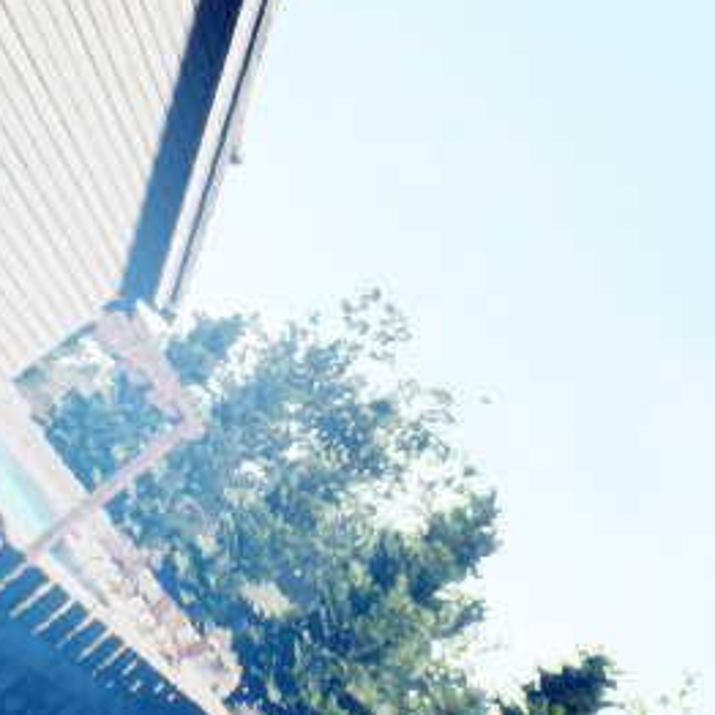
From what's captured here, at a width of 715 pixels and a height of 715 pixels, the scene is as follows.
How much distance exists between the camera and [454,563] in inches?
1408

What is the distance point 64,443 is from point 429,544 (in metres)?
18.1

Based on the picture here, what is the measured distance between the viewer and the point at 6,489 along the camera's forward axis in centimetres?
2810

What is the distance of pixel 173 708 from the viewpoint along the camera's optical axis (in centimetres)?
459

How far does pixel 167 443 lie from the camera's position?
1166 cm

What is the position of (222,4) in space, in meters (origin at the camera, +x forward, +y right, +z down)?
(8.06, -1.31, -3.30)

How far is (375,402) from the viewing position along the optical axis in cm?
5159

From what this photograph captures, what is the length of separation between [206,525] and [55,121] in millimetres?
62433

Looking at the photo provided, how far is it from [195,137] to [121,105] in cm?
97

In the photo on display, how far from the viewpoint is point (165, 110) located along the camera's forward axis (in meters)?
8.27

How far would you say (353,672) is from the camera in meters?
33.8

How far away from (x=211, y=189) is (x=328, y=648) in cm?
2946

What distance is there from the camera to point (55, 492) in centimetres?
3221

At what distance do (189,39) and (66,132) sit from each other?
1.46m

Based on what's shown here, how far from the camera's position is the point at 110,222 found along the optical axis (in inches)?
337

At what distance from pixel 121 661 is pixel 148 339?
674 centimetres

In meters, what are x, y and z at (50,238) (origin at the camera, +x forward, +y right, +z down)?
(8.14, -3.02, -1.15)

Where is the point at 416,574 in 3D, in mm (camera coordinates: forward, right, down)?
(35941, 2073, 8759)
